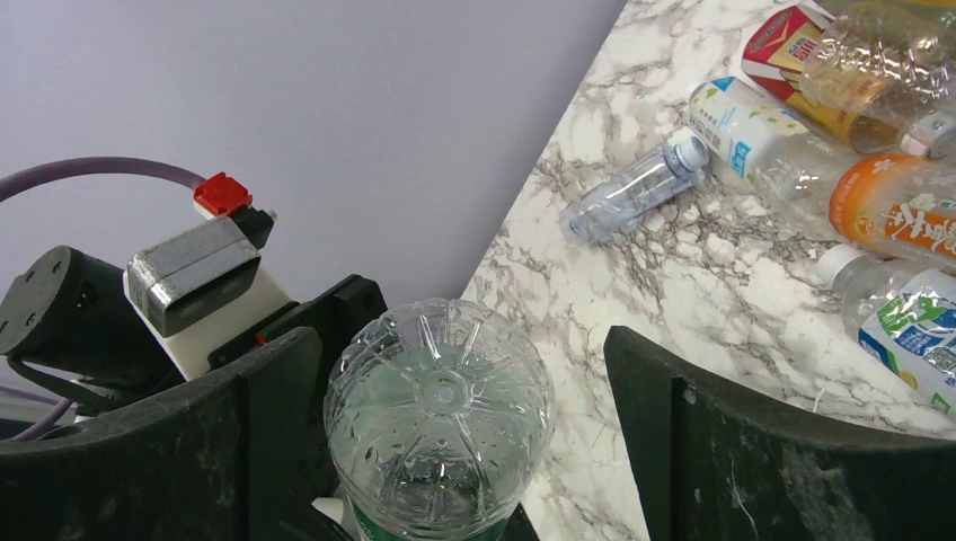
Operator: If this picture were projected onto a screen, which side would the white screw cap seen at (841, 254) be on for the audience in front: right or left?
Robot: right
Operator: After a horizontal flip of this photo, the white screw cap seen at (841, 254) would be on which side of the gripper: left or right?
Robot: left
